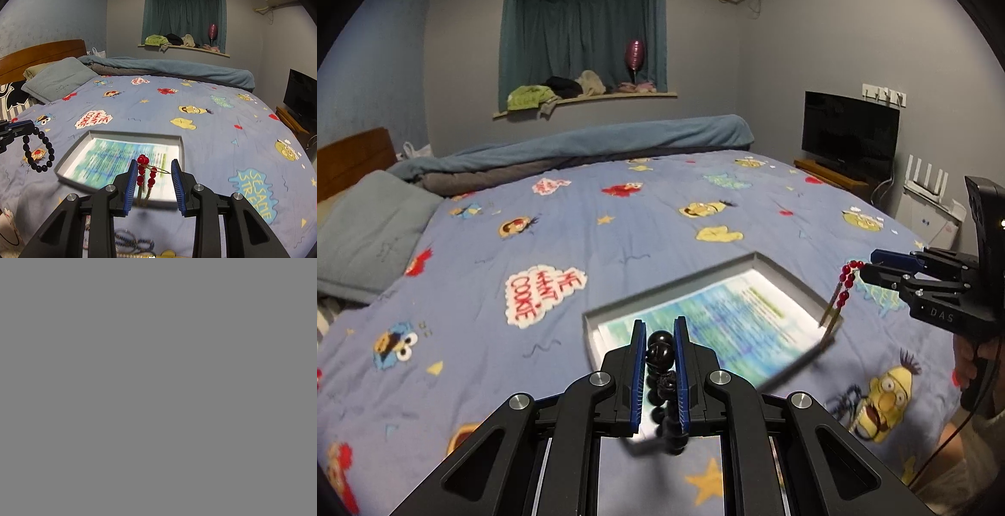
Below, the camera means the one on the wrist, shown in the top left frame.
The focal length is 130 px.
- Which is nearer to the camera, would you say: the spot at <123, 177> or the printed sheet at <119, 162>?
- The spot at <123, 177>
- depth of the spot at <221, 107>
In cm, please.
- 61.2 centimetres
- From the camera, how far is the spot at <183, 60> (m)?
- 2.026 metres
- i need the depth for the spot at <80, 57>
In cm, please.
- 119.4 centimetres
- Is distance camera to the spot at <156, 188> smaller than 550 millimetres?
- Yes
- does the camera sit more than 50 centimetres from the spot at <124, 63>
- Yes
